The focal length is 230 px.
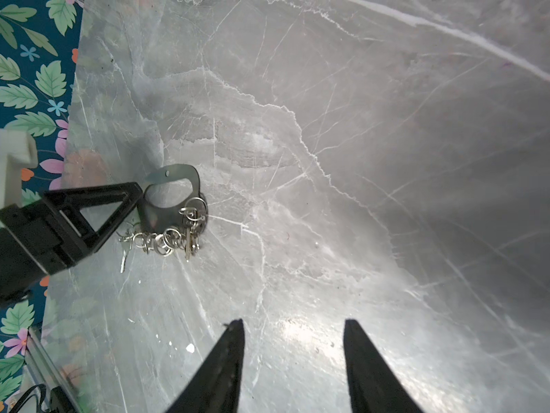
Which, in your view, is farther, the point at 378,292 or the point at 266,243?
the point at 266,243

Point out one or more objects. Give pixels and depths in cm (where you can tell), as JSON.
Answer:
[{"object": "link chain", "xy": [160, 241]}, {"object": "keys", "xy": [188, 246], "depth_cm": 26.4}]

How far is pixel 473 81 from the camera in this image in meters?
0.122

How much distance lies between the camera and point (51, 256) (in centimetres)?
22.6

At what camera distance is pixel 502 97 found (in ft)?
0.376

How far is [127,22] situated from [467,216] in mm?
527

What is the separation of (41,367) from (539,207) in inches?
30.65

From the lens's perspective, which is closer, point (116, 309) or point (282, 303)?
point (282, 303)

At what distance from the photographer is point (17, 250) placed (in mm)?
220

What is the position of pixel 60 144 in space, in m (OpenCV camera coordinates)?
(-0.502, -0.138, 0.584)

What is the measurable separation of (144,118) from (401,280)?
366 millimetres

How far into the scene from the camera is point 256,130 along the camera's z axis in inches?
8.46

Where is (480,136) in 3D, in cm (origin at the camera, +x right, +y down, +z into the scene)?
(11.5, -3.7, 12.0)

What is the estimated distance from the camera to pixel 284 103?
199 millimetres

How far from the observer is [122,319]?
34.1cm

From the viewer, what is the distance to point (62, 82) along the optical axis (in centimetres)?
57.1

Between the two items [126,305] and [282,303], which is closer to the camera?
[282,303]

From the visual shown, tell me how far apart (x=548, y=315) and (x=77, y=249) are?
13.47 inches
